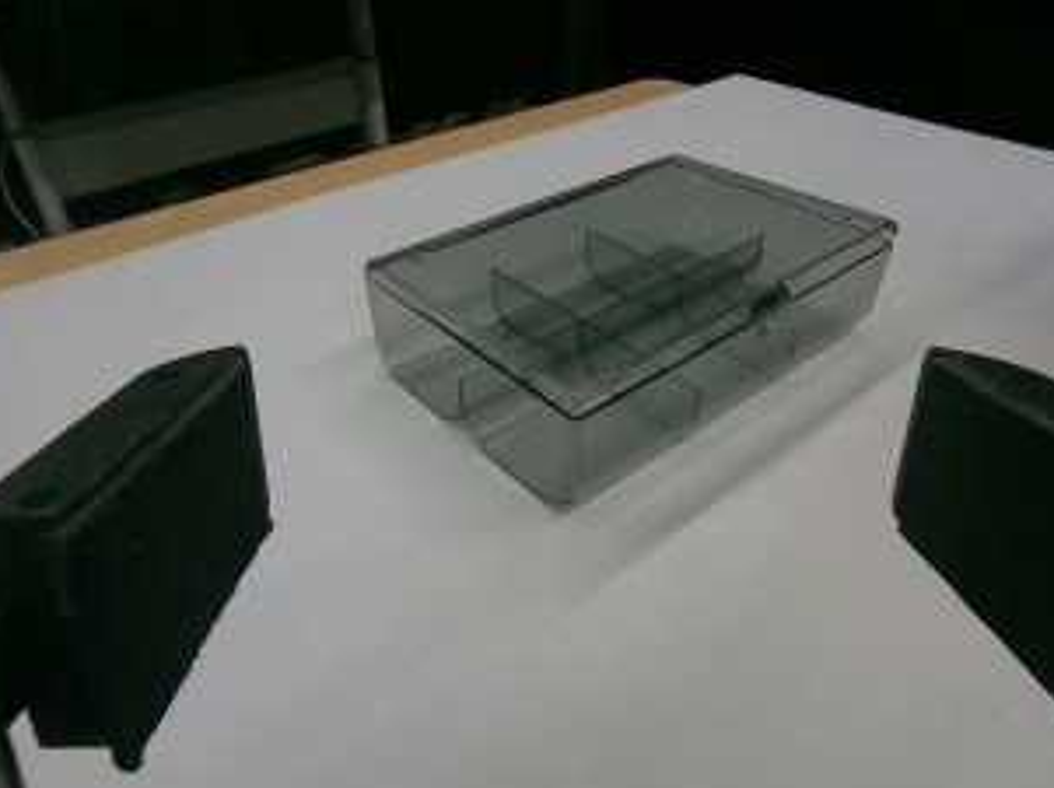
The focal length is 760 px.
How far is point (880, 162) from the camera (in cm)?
50.7
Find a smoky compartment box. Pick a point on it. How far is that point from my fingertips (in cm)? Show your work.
Where the fingertips would meet: at (596, 434), depth ≈ 11.2 cm
Smoky compartment box: at (586, 320), depth ≈ 30.4 cm
Ahead = object depth - fingertip depth = 30.4 - 11.2 = 19.2 cm
Right of the fingertips ≈ 1.3 cm
Down from the fingertips ≈ -4.2 cm
Straight-line distance = √(ahead² + right² + down²) = √(19.2² + 1.3² + (-4.2)²) = 19.7 cm
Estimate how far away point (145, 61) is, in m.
1.729
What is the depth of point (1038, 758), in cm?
18.8
